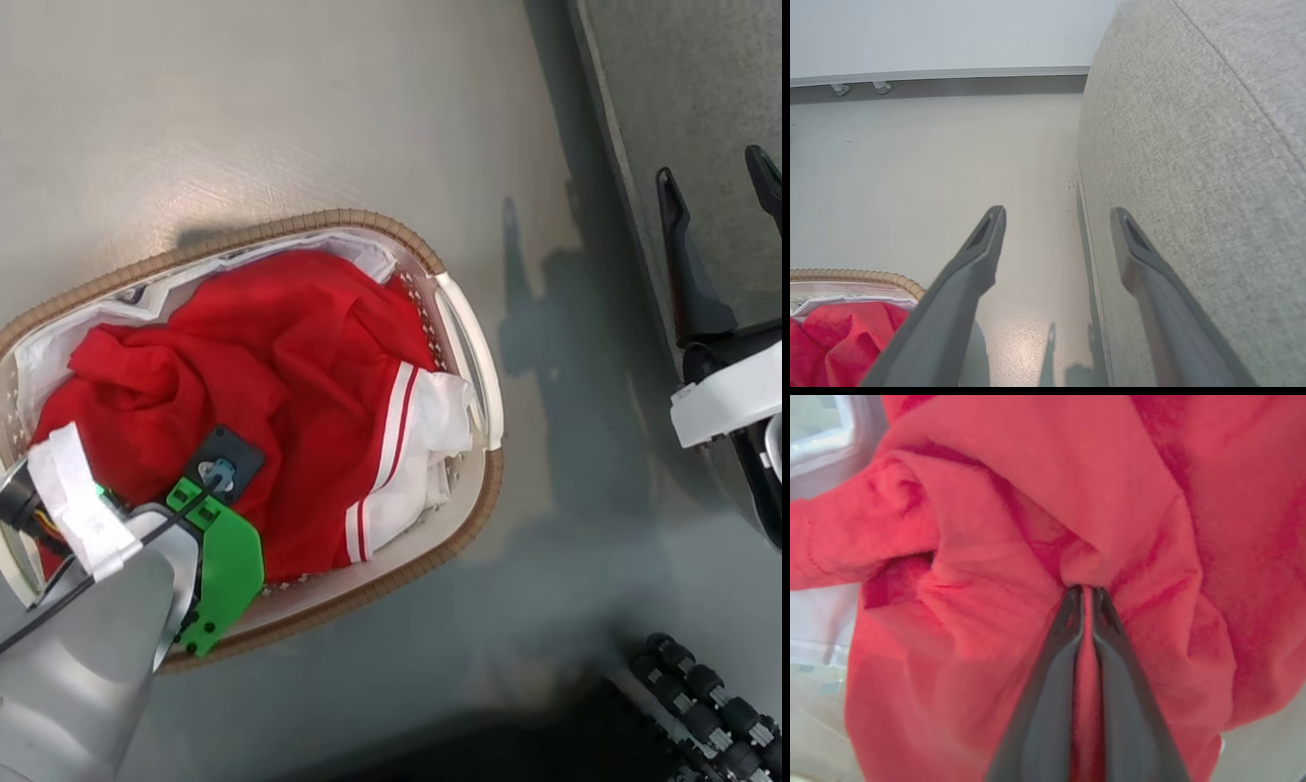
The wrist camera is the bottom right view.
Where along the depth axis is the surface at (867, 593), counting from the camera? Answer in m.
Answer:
approx. 0.107m
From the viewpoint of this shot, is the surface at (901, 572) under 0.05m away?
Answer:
no
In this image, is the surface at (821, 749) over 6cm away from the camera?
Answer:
yes
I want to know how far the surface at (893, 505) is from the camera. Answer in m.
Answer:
approx. 0.090m
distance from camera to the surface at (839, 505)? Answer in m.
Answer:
approx. 0.091m
